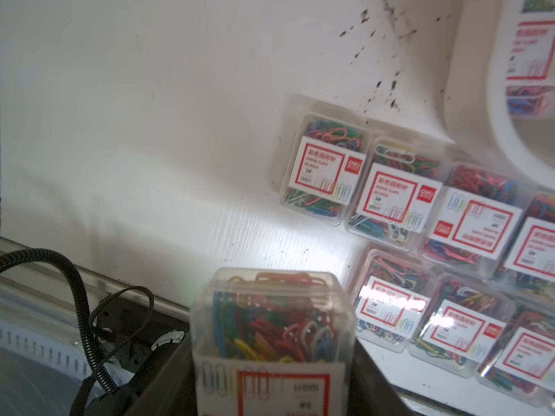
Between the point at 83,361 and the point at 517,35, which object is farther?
the point at 83,361

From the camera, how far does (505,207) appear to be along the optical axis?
156 mm

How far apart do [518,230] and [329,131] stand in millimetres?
140

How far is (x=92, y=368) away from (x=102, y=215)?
0.145m

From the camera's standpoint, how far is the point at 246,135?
192 millimetres

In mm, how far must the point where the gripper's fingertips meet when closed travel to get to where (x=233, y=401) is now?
28

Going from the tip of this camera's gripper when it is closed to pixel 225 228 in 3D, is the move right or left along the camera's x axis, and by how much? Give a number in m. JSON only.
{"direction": "left", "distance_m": 0.045}

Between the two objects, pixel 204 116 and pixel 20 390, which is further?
pixel 20 390

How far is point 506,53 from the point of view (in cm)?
10.3

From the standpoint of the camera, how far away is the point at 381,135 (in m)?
0.179

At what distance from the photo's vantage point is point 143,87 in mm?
196

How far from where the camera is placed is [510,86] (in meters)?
0.141

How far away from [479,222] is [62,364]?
42.5cm

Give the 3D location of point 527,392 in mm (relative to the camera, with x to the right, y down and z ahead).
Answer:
(193, 134, 185)

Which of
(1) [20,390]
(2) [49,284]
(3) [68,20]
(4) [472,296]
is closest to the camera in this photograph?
(4) [472,296]

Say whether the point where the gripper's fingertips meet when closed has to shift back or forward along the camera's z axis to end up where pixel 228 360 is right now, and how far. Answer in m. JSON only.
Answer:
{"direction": "back", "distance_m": 0.028}

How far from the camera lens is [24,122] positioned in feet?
0.709

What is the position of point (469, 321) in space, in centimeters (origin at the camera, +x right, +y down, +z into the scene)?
(14.1, 7.8, 17.5)

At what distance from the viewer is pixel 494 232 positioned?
0.523ft

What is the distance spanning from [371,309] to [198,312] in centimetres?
15.6

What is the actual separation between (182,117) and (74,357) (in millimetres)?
279

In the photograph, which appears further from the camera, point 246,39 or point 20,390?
point 20,390

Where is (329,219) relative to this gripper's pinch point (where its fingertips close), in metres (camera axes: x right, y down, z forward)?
(0.041, -0.042, 0.083)

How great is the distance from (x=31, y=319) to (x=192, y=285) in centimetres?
19.9

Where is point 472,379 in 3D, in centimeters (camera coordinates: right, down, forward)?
(17.3, 14.2, 21.1)

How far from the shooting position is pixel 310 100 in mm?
181

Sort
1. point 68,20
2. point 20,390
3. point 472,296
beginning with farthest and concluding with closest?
point 20,390 > point 68,20 > point 472,296
